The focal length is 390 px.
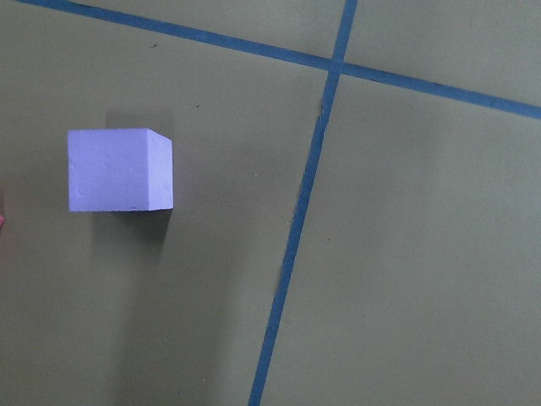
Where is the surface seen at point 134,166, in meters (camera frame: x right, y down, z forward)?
(-0.099, -0.026, 0.283)

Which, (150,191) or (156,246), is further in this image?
(156,246)

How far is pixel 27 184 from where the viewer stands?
13.77 inches

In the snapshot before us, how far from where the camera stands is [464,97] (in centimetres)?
33.3

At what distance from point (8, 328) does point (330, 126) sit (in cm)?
34.1

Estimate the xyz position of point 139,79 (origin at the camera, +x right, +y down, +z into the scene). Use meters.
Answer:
(-0.117, -0.108, 0.344)

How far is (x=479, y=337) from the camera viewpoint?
337 mm

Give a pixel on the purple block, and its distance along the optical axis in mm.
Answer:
[119,169], 283 mm

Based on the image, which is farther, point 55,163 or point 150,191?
point 55,163

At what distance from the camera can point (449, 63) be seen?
0.333 m

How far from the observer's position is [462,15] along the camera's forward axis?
1.091 feet

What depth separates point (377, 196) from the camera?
0.338m

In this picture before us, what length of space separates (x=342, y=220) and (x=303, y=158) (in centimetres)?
6.3

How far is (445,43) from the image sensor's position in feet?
1.093

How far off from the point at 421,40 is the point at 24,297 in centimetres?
41.7

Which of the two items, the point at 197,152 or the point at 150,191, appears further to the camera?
the point at 197,152

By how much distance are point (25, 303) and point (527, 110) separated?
1.550ft

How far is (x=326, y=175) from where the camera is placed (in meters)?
0.339
